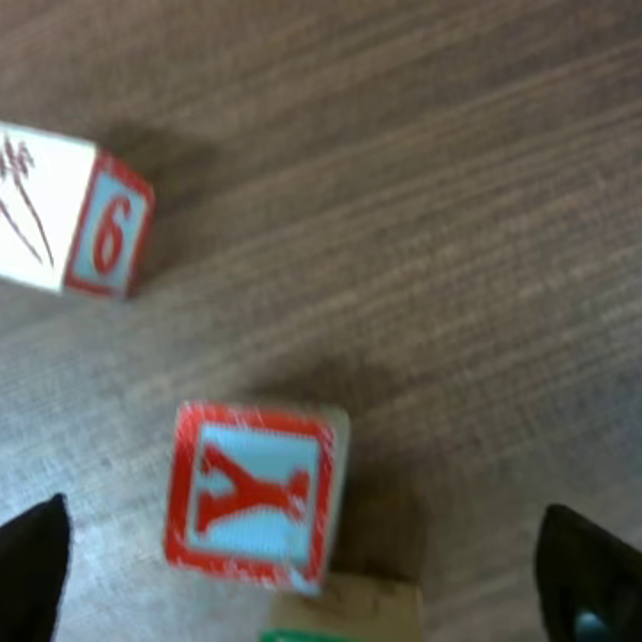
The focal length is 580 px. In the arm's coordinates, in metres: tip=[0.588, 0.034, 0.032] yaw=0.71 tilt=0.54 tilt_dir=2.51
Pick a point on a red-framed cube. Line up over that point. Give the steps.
Red-framed cube: at (259, 453)
Spot straight below the gripper: (312, 512)
Gap right in the picture ≈ -0.010 m
Gap up in the picture ≈ 0.010 m
Picture right, in the arm's axes = (cos(yaw), sin(yaw)) = (cos(0.71), sin(0.71)) = (0.758, 0.652)
Picture up, in the arm's axes = (-sin(yaw), cos(yaw)) = (-0.652, 0.758)
Move = gap right × picture right + gap up × picture up = -0.010 × (0.758, 0.652) + 0.010 × (-0.652, 0.758) = (-0.014, 0.001) m
New position = tip + move = (0.588, 0.034) + (-0.014, 0.001) = (0.574, 0.035) m
Distance to move = √((-0.014)² + 0.001²) = 0.014 m
Lined up before moving (within 0.02 m)? 0.014 < 0.02, so yes
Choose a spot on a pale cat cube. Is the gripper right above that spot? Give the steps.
Pale cat cube: at (49, 205)
Spot straight below the gripper: (312, 512)
Gap right in the picture ≈ -0.053 m
Gap up in the picture ≈ 0.058 m
Picture right, in the arm's axes = (cos(yaw), sin(yaw)) = (cos(0.71), sin(0.71)) = (0.758, 0.652)
Picture up, in the arm's axes = (-sin(yaw), cos(yaw)) = (-0.652, 0.758)
Move = gap right × picture right + gap up × picture up = -0.053 × (0.758, 0.652) + 0.058 × (-0.652, 0.758) = (-0.078, 0.009) m
New position = tip + move = (0.588, 0.034) + (-0.078, 0.009) = (0.510, 0.043) m
Distance to move = √((-0.078)² + 0.009²) = 0.079 m
Lined up (within 0.02 m)? 0.079 ≥ 0.02, so no
